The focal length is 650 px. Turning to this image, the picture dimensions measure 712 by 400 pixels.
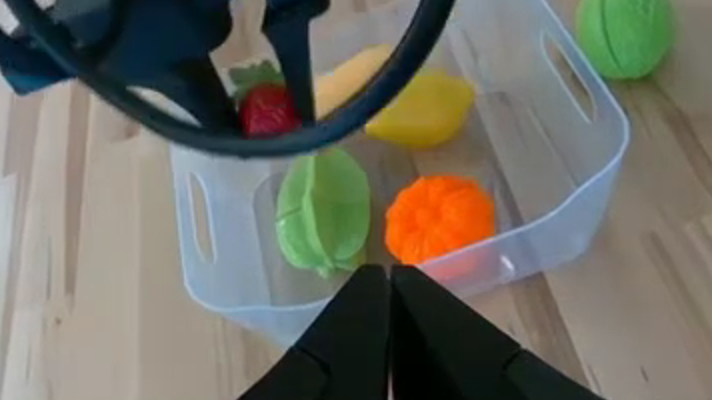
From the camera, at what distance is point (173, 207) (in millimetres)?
406

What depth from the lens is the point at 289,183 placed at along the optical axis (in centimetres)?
35.5

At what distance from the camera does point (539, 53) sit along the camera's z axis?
39.1 centimetres

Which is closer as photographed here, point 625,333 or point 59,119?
point 625,333

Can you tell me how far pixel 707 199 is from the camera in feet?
1.031

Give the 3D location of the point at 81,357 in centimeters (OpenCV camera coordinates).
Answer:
(-15.7, 8.9, 36.5)

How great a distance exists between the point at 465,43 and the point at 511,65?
0.118 ft

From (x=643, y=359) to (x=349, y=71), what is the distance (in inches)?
8.66

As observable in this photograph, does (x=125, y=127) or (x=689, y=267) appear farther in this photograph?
(x=125, y=127)

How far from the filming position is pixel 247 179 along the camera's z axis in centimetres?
39.0

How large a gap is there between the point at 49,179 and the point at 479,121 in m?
0.299

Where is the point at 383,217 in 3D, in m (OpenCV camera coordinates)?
(0.014, 0.009, 0.358)

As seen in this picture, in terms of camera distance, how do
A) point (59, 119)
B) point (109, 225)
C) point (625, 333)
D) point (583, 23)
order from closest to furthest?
point (625, 333) → point (583, 23) → point (109, 225) → point (59, 119)

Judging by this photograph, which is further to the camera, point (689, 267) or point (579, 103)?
point (579, 103)

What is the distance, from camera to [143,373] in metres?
0.349

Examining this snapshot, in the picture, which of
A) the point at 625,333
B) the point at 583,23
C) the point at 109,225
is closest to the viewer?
the point at 625,333

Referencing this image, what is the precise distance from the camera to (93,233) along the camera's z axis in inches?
16.19

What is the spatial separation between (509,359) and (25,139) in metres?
0.491

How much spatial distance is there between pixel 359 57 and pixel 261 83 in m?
0.115

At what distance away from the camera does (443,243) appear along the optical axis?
31.6 cm

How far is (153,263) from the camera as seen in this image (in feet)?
1.265

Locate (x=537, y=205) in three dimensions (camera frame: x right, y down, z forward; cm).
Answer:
(9.3, 0.2, 33.8)

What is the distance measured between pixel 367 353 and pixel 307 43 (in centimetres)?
22.3
